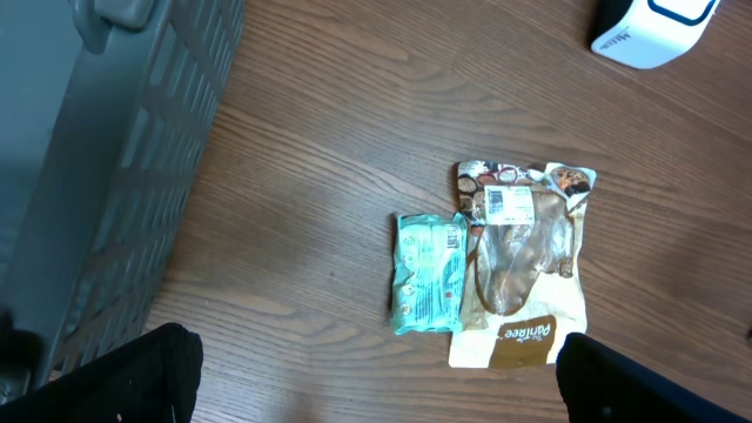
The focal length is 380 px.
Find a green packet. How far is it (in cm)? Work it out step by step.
Pixel: (431, 236)
Edge pixels: (426, 331), (432, 216)
Span in pixels = sqrt((432 - 426)^2 + (331 - 216)^2) = 115 px
Actual span ≈ 11.4 cm
Distance = focal length * actual span / span in pixels = 380 * 11.4 / 115 = 37.7 cm
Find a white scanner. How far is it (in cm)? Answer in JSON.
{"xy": [649, 29], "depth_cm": 37.9}
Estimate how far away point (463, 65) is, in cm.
40.3
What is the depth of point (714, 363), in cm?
49.4
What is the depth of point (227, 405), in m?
0.38
